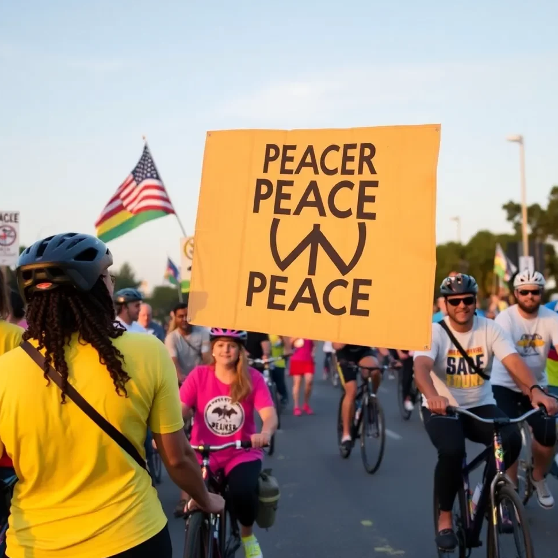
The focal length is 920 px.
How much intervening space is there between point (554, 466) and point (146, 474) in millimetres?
5848

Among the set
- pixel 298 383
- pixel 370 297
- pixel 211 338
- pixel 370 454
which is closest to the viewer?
pixel 370 297

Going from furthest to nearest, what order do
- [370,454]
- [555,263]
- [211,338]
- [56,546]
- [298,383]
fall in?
1. [555,263]
2. [298,383]
3. [370,454]
4. [211,338]
5. [56,546]

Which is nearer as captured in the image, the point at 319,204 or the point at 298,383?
the point at 319,204

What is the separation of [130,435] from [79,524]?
0.28 meters

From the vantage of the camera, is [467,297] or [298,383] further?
[298,383]

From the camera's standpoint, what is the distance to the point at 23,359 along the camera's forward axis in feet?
8.64

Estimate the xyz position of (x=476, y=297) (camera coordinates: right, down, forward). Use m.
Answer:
(1.26, 0.12, 5.87)

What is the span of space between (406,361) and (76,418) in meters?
12.1

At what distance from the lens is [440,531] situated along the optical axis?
569 centimetres

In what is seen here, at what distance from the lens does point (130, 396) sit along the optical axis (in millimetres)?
2615

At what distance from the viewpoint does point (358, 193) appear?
4.06 meters

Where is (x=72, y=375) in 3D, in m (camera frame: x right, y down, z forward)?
(-0.58, 0.27, 2.59)

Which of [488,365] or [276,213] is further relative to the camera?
[488,365]

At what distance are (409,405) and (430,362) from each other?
28.9 ft

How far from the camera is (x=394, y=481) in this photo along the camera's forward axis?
9.19 meters

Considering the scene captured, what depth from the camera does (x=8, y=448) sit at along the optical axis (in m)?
2.63

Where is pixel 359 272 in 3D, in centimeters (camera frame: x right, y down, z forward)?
(35, -3, 398)

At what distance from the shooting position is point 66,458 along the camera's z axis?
102 inches

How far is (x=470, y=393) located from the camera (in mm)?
6004

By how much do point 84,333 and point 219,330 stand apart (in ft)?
10.4

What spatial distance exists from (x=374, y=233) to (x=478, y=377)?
7.66 feet

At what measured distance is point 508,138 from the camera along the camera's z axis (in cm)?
3463
